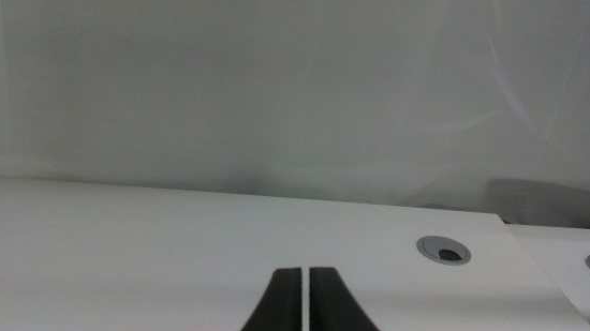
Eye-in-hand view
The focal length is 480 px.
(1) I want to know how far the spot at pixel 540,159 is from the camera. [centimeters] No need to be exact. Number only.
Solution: 68
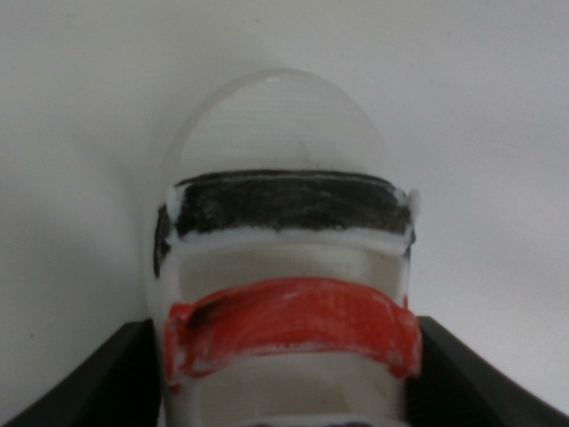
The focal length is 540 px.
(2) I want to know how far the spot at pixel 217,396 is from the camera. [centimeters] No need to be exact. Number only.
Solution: 9
